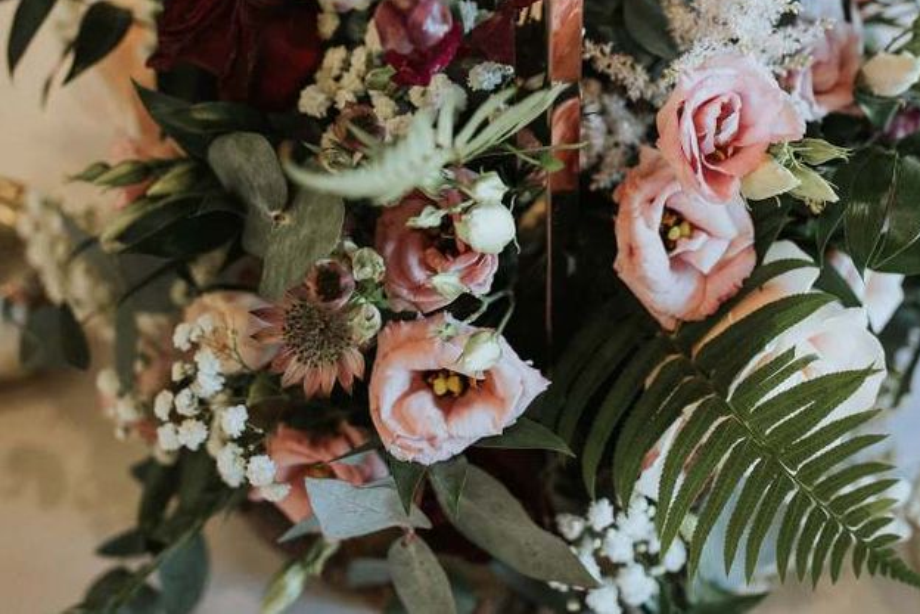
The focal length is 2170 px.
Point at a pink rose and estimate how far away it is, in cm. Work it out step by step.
Location: (444, 390)
Edge pixels: (370, 388), (543, 390)
Apparent size = √((543 − 370)² + (390 − 388)²) = 173 px
Real size ≈ 5.8 cm
Depth = focal length × real size ÷ apparent size = 2170 × 5.8 ÷ 173 = 72.8 cm
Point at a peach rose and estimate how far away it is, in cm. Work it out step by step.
Location: (816, 331)
Edge pixels: (764, 285), (879, 390)
Apparent size = √((879 − 764)² + (390 − 285)²) = 156 px
Real size ≈ 5.3 cm
Depth = focal length × real size ÷ apparent size = 2170 × 5.3 ÷ 156 = 73.7 cm
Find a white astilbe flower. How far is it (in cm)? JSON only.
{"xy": [739, 5], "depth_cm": 74.1}
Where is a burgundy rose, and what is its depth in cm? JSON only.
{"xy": [242, 25], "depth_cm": 79.2}
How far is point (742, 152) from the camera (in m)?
0.72
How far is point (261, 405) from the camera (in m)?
0.80
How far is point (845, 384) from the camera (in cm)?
72.1
